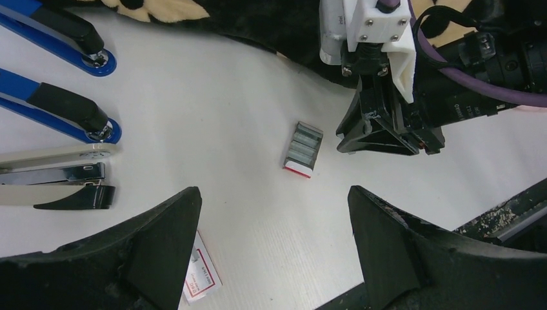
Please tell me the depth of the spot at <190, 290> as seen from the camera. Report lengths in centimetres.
29.4 centimetres.
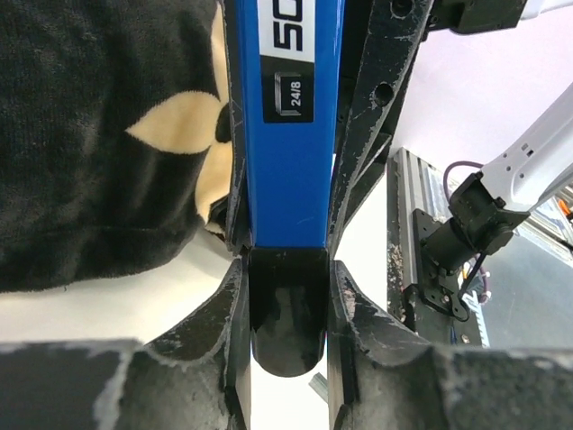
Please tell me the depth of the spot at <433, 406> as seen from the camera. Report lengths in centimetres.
4.2 centimetres.
